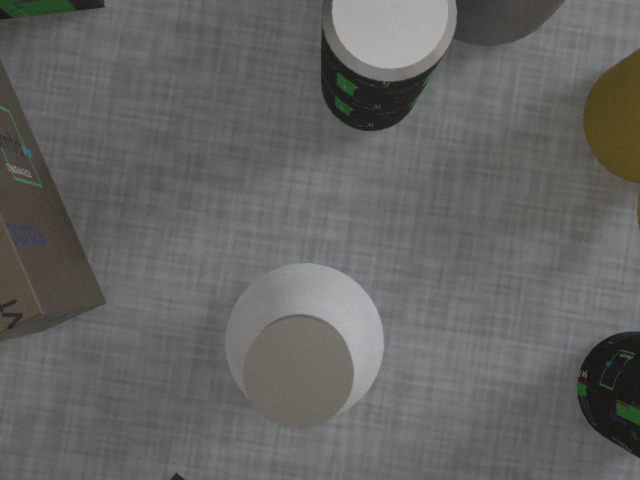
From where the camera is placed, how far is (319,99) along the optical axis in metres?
0.467

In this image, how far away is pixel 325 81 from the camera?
41.3 centimetres

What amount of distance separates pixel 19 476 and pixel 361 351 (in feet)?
0.836

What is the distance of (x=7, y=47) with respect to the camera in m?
0.468

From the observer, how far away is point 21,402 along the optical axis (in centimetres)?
46.2

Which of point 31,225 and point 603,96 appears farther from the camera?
point 603,96

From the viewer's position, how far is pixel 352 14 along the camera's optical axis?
333 mm

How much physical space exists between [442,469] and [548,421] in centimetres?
6.2

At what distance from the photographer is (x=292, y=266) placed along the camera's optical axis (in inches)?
12.75

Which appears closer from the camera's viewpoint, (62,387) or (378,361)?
(378,361)

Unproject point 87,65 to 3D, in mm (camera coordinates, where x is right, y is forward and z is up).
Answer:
(-126, 468, 95)

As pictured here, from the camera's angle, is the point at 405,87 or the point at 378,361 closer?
the point at 378,361

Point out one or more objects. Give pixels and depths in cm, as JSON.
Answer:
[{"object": "can", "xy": [381, 56], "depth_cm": 33.3}]

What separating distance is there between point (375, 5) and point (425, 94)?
0.456 feet

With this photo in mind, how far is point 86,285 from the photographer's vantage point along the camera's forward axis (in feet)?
1.442

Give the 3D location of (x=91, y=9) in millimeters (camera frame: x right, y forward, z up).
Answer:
(-124, 468, 125)

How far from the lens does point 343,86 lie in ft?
1.232

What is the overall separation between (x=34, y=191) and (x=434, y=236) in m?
0.207
